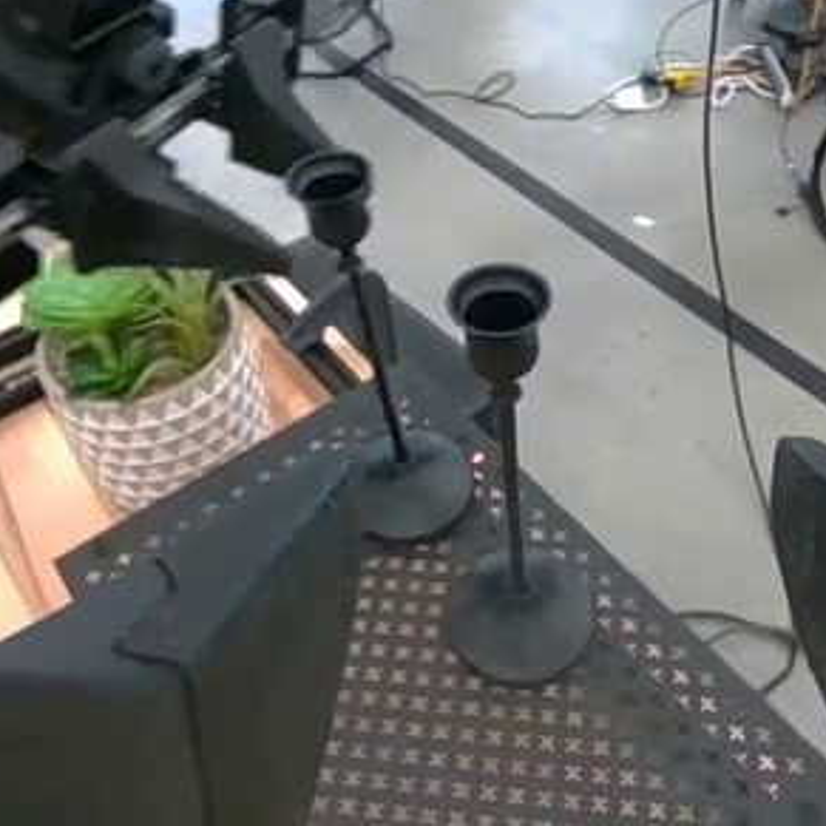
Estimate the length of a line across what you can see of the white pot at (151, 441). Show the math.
Actual size ≈ 12.2 cm
Edges: (67, 430), (260, 381)
Size in pixels = √((260 − 67)² + (430 − 381)²) = 199 px
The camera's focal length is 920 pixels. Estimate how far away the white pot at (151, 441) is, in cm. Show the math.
Depth = focal length × actual size / size in pixels = 920 × 12.2 / 199 = 56.4 cm
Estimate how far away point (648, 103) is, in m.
2.65
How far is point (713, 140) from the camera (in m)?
2.52
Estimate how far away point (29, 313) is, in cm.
57.1
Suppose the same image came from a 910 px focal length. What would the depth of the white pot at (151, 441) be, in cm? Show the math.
Depth = focal length × actual size / size in pixels = 910 × 12.2 / 199 = 55.8 cm
